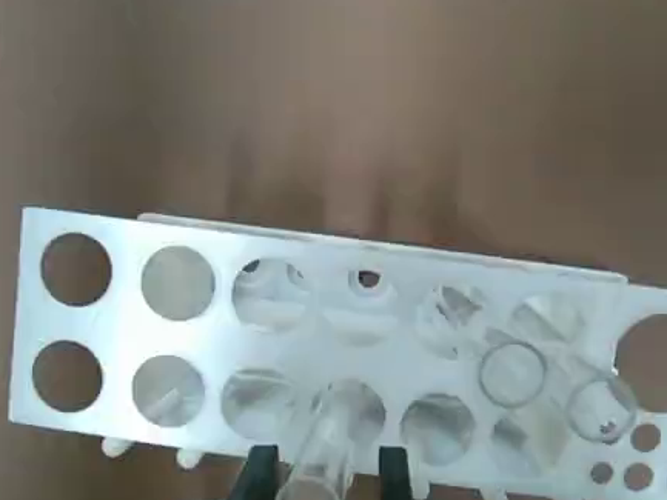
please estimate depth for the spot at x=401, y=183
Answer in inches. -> 10.7 inches.
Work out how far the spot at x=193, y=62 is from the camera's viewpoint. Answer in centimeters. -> 27.7 centimeters.
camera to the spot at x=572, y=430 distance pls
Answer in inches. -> 6.8 inches.
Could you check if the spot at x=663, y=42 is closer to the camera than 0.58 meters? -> Yep.
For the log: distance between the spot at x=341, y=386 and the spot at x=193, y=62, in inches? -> 6.8 inches.
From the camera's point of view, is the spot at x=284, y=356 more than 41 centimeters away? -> Nope.
